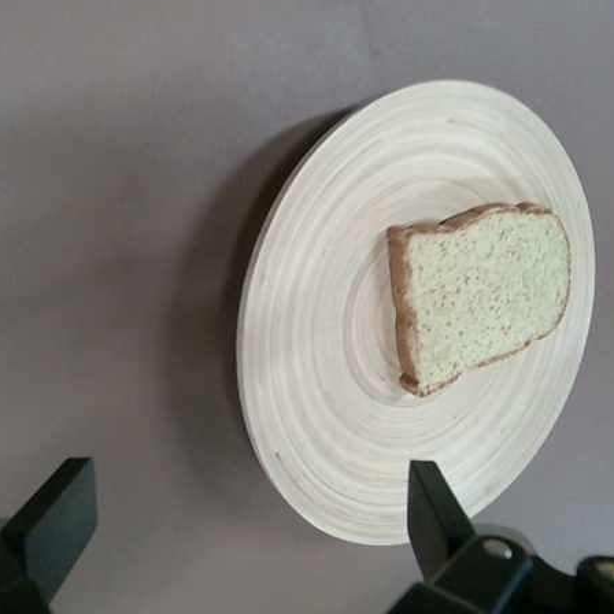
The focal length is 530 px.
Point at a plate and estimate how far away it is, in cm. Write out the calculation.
Position in the image: (432, 151)
Endpoints: (340, 537), (490, 87)
Span in the image = √((490 − 340)² + (537 − 87)²) = 474 px
Physical span ≈ 29.6 cm
Depth = focal length × physical span ÷ span in the image = 530 × 29.6 ÷ 474 = 33.1 cm
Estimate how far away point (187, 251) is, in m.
0.296
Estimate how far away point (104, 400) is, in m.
0.287
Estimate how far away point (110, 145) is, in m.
0.266
